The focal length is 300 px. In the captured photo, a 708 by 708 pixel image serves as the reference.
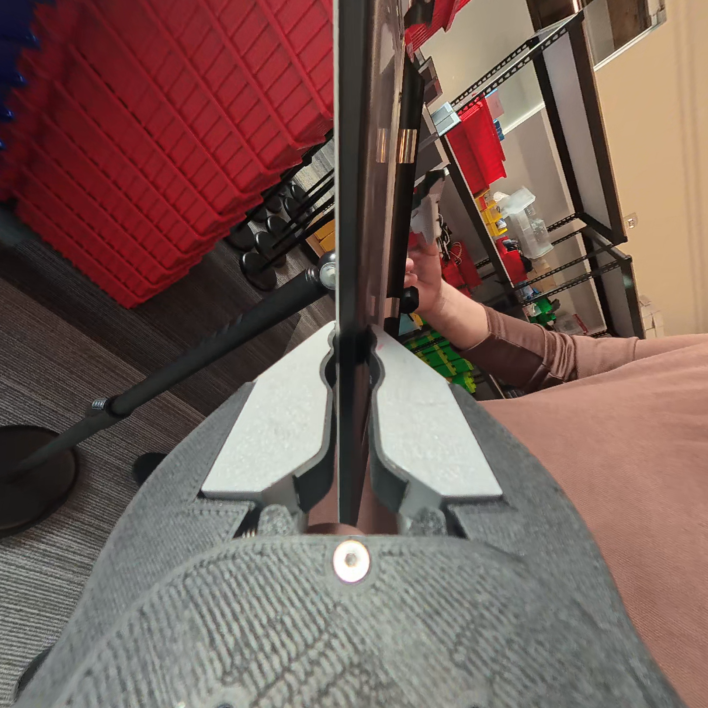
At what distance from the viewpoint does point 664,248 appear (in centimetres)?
248.4

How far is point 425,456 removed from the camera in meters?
0.07

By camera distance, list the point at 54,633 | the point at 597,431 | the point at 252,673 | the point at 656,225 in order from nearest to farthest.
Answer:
the point at 252,673, the point at 597,431, the point at 54,633, the point at 656,225

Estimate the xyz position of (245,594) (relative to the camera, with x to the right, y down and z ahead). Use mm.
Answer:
(-17, 37, 46)

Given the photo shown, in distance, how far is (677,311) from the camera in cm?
280.9

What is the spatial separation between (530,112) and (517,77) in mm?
231

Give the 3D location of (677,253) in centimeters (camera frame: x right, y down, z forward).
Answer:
(271.7, -84.7, 249.4)

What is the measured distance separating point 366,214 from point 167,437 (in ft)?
3.74

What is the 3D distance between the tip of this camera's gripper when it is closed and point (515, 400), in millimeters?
300

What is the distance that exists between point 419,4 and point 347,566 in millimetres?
236

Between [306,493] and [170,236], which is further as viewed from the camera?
[170,236]

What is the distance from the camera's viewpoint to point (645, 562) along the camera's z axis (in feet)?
0.66

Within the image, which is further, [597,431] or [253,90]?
[253,90]

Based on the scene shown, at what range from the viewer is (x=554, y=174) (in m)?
2.27

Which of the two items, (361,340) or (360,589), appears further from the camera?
(361,340)

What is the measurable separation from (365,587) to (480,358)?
0.50 m

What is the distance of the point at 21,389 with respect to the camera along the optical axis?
763 mm

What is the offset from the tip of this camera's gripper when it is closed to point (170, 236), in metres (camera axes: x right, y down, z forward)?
(-0.522, -0.319, 0.692)

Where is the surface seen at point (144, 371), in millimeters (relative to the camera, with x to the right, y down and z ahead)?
(-718, 59, 1018)

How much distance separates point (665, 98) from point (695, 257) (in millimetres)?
1323

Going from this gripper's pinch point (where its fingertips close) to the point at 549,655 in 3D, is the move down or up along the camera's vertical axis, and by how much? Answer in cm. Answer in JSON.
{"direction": "down", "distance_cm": 5.6}

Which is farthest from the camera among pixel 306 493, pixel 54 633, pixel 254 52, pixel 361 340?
pixel 54 633

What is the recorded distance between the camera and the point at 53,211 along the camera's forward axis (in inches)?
33.87

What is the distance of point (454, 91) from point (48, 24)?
7.720ft

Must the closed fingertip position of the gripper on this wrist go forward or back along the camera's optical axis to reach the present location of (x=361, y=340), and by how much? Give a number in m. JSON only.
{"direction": "back", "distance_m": 0.028}

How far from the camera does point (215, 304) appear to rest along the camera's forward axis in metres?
1.38

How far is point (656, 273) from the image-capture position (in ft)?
8.59
